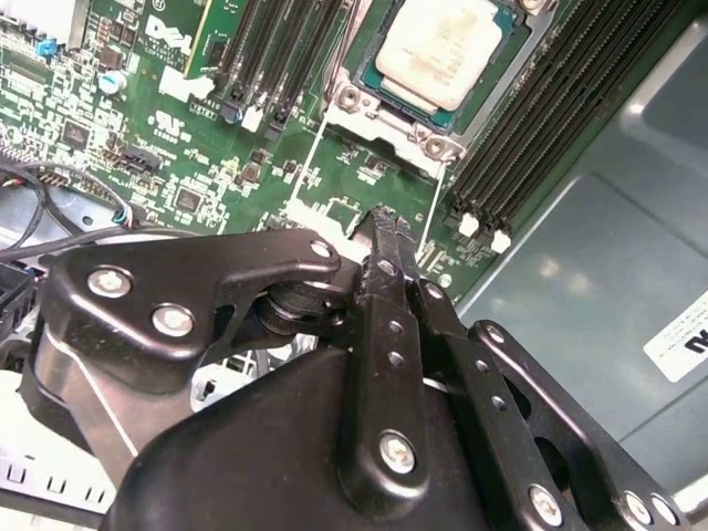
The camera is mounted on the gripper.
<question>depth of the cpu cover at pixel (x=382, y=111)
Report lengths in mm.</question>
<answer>199</answer>
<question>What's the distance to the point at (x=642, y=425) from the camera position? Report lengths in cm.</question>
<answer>13.8</answer>
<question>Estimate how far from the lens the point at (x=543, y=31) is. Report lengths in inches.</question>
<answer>7.3</answer>
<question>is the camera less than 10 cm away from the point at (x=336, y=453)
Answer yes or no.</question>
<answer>yes</answer>
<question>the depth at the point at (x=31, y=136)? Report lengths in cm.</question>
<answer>20.9</answer>
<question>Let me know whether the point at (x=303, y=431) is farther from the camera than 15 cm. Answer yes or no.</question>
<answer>no</answer>
